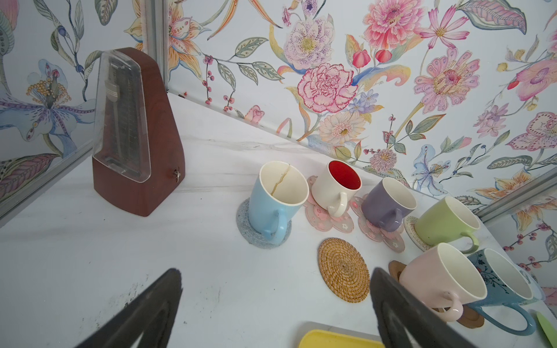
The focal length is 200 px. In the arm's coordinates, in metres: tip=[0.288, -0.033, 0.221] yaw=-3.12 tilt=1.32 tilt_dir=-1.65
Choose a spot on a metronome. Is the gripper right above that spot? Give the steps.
Metronome: pixel (162, 168)
Spot straight below the gripper: below the image
Offset right in the image ≈ -0.123 m
Offset up in the image ≈ 0.185 m
Image right, in the arm's axes = (cos(yaw), sin(yaw)) = (cos(-3.12), sin(-3.12)) = (-1.000, -0.022)
Image up, in the arm's axes = (-sin(yaw), cos(yaw)) = (0.022, -1.000)
Move = offset right · image right + offset up · image up = -0.123 · (-1.000, -0.022) + 0.185 · (0.022, -1.000) = (0.127, -0.182) m
Target = tip + move = (0.288, -0.033) + (0.127, -0.182) = (0.415, -0.215) m
Distance to move = √(0.127² + (-0.182)²) = 0.222 m
Lined up (within 0.02 m)? 0.222 ≥ 0.02, so no
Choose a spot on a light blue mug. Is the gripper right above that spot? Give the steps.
Light blue mug: pixel (265, 207)
Spot straight below the gripper: below the image
Offset right in the image ≈ 0.033 m
Offset up in the image ≈ 0.143 m
Image right, in the arm's axes = (cos(yaw), sin(yaw)) = (cos(-3.12), sin(-3.12)) = (-1.000, -0.022)
Image up, in the arm's axes = (-sin(yaw), cos(yaw)) = (0.022, -1.000)
Move = offset right · image right + offset up · image up = 0.033 · (-1.000, -0.022) + 0.143 · (0.022, -1.000) = (-0.030, -0.144) m
Target = tip + move = (0.288, -0.033) + (-0.030, -0.144) = (0.258, -0.177) m
Distance to move = √((-0.030)² + (-0.144)²) = 0.147 m
Lined up (within 0.02 m)? 0.147 ≥ 0.02, so no
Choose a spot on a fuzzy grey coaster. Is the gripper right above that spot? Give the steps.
Fuzzy grey coaster: pixel (242, 221)
Spot straight below the gripper: below the image
Offset right in the image ≈ 0.016 m
Offset up in the image ≈ 0.165 m
Image right, in the arm's axes = (cos(yaw), sin(yaw)) = (cos(-3.12), sin(-3.12)) = (-1.000, -0.022)
Image up, in the arm's axes = (-sin(yaw), cos(yaw)) = (0.022, -1.000)
Move = offset right · image right + offset up · image up = 0.016 · (-1.000, -0.022) + 0.165 · (0.022, -1.000) = (-0.012, -0.165) m
Target = tip + move = (0.288, -0.033) + (-0.012, -0.165) = (0.276, -0.198) m
Distance to move = √((-0.012)² + (-0.165)²) = 0.165 m
Lined up (within 0.02 m)? 0.165 ≥ 0.02, so no
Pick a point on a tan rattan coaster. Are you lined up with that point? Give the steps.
Tan rattan coaster: pixel (343, 270)
Spot straight below the gripper: below the image
Offset right in the image ≈ 0.210 m
Offset up in the image ≈ 0.111 m
Image right, in the arm's axes = (cos(yaw), sin(yaw)) = (cos(-3.12), sin(-3.12)) = (-1.000, -0.022)
Image up, in the arm's axes = (-sin(yaw), cos(yaw)) = (0.022, -1.000)
Move = offset right · image right + offset up · image up = 0.210 · (-1.000, -0.022) + 0.111 · (0.022, -1.000) = (-0.208, -0.116) m
Target = tip + move = (0.288, -0.033) + (-0.208, -0.116) = (0.080, -0.149) m
Distance to move = √((-0.208)² + (-0.116)²) = 0.238 m
Lined up (within 0.02 m)? 0.238 ≥ 0.02, so no
